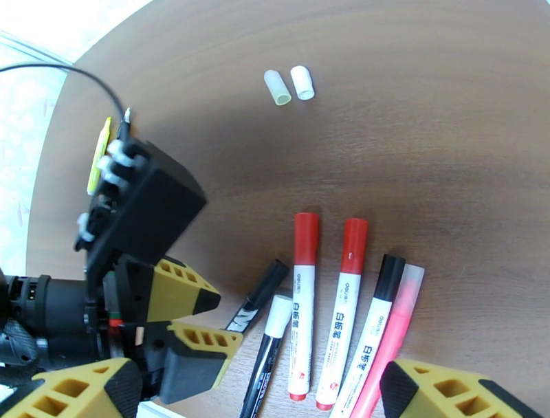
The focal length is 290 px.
A person faces the camera. To push the yellow pen at column 104, row 135 toward the black cap at column 392, row 267, which way should they slide it, their right or left? -> Left
Which side edge of the frame is the black cap at column 392, row 267 closest to: right or left? -> Right
To get the yellow pen at column 104, row 135 sliding toward the white cap at column 300, row 74, which side of it do I hit, left or right, camera view? -> Left
